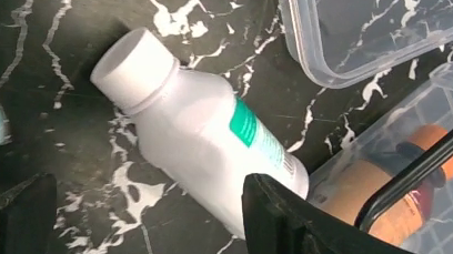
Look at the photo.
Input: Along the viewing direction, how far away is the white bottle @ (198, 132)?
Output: It's roughly 0.162 metres from the lens.
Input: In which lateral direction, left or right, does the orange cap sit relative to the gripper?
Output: Right.
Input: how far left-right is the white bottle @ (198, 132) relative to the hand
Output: Around 0.018 metres right.
